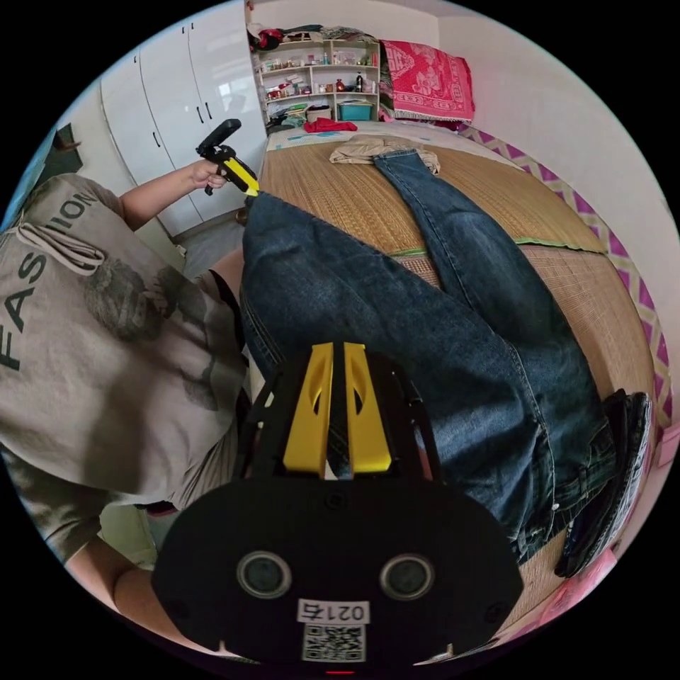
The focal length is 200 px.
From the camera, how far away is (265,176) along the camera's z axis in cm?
63.5

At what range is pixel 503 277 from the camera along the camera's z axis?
0.37 meters

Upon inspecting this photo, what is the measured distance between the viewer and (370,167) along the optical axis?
62.1 cm

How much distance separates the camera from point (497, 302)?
349 millimetres

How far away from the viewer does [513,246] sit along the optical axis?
1.337 feet

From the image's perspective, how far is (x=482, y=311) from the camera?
344 mm
